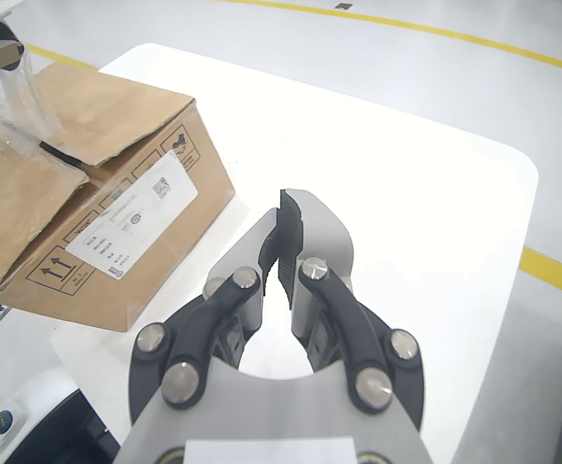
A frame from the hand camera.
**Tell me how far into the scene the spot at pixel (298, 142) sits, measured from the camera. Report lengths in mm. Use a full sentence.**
The depth of the spot at pixel (298, 142) is 429 mm.

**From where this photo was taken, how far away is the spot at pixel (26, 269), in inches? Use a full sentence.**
The estimated depth of the spot at pixel (26, 269) from the camera is 7.6 in.

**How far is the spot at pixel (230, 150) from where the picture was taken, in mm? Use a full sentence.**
The spot at pixel (230, 150) has a depth from the camera of 444 mm.

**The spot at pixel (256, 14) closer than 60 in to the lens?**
no

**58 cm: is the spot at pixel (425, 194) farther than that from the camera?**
no

